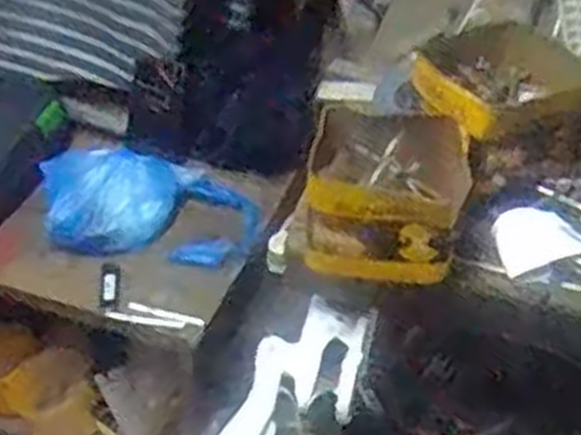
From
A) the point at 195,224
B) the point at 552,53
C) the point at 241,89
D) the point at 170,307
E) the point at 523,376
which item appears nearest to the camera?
the point at 552,53

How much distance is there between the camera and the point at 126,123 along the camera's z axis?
139.5cm

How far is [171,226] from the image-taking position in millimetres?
1275

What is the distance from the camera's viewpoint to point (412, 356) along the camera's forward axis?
43.51 inches

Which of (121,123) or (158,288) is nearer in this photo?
(158,288)

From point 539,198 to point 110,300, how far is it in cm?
56.4

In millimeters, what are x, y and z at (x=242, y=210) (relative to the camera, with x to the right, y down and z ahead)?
(-65, -9, 1315)

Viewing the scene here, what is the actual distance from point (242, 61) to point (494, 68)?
24.51 inches

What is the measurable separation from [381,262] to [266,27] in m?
0.812

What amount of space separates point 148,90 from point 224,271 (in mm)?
334

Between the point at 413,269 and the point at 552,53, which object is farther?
the point at 552,53

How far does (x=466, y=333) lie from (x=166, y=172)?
0.447 metres

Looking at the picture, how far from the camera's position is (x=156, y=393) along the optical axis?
1.278m

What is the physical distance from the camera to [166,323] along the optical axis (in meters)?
1.118

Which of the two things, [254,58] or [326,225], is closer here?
[326,225]

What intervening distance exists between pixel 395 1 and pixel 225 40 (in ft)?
1.162

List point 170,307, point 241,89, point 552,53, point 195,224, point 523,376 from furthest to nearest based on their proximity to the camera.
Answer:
point 241,89 > point 195,224 > point 170,307 > point 523,376 > point 552,53

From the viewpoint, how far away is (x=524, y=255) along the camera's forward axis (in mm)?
787

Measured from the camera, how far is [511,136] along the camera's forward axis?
80.2 cm

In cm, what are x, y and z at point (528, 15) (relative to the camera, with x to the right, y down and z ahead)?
(24.9, -21.2, 100.9)

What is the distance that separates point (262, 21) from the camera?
4.818 feet

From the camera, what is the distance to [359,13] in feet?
4.480

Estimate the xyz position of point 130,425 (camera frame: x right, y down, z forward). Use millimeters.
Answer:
(-215, 279, 1288)
